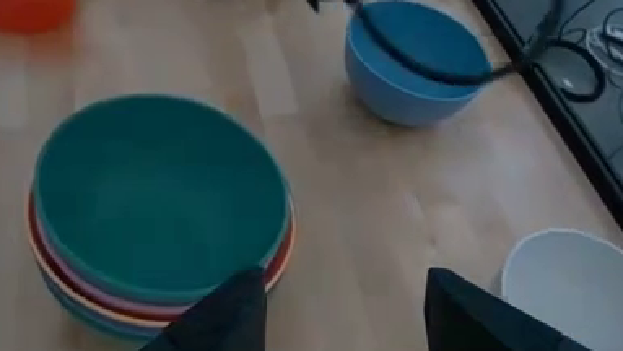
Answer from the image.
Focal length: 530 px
1. Please identify which of the spot at pixel <5, 121> and the teal bowl seen at <158, 194> is nearest the camera.
teal bowl seen at <158, 194>
2. Tell me if the spot at pixel <339, 150> is beyond 8.9 inches from the camera. (yes/no)
yes
3. What's the 3D distance the spot at pixel <604, 168> to the teal bowl seen at <158, 194> in inches? Number only.
18.4
4. The spot at pixel <584, 70> is how far from the camera in inches? Number only.
82.6
5. I need the actual distance from the spot at pixel <339, 150> to the spot at pixel <584, 70>, not the on-screen one. Measure in inches. Number only.
75.4
6. Where along the depth axis is the spot at pixel <615, 90>, counting from the camera in inches? Number only.
81.6
